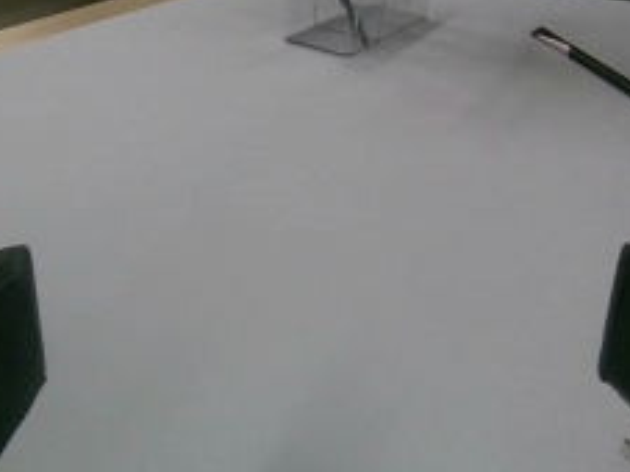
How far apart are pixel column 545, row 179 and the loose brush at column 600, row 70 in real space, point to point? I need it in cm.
16.2 cm
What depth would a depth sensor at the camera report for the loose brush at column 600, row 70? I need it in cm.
41.9 cm
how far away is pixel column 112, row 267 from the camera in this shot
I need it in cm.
22.6 cm
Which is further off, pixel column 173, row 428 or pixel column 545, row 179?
pixel column 545, row 179
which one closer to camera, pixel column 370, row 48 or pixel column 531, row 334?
pixel column 531, row 334
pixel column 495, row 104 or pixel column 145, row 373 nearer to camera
pixel column 145, row 373
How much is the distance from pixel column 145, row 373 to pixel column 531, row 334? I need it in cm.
13.2 cm
